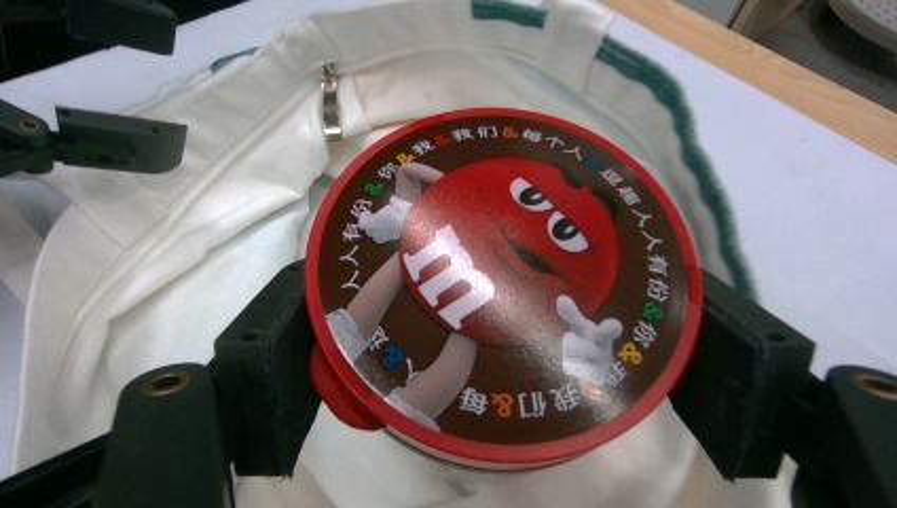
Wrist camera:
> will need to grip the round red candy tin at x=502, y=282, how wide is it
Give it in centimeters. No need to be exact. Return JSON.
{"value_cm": 7}
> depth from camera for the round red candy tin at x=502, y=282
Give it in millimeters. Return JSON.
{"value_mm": 78}
